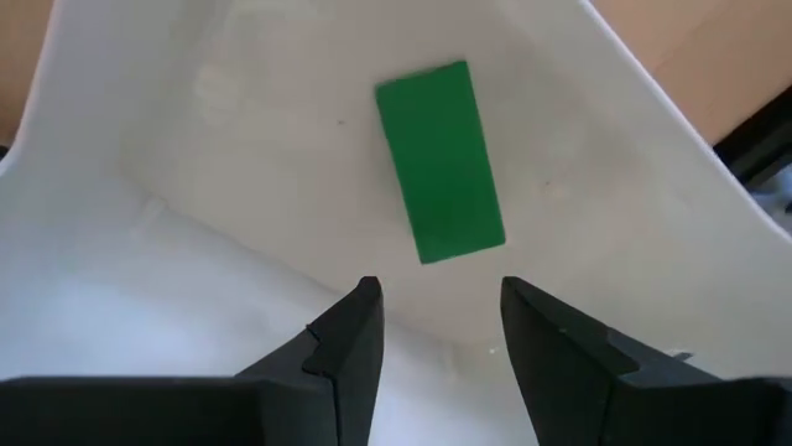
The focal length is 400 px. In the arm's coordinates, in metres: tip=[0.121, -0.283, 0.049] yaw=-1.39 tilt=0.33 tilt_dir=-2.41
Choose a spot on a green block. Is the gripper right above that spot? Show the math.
Green block: at (427, 99)
Going straight down, the gripper lands at: (411, 224)
Offset right in the picture ≈ 0.006 m
Offset up in the picture ≈ 0.040 m
Picture right, in the arm's axes = (cos(yaw), sin(yaw)) = (cos(-1.39), sin(-1.39)) = (0.180, -0.984)
Picture up, in the arm's axes = (-sin(yaw), cos(yaw)) = (0.984, 0.180)
Move = offset right × picture right + offset up × picture up = 0.006 × (0.180, -0.984) + 0.040 × (0.984, 0.180) = (0.040, 0.001) m
Target = tip + move = (0.121, -0.283) + (0.040, 0.001) = (0.161, -0.282) m
Distance to move = √(0.040² + 0.001²) = 0.040 m
Lined up (within 0.02 m)? 0.040 ≥ 0.02, so no
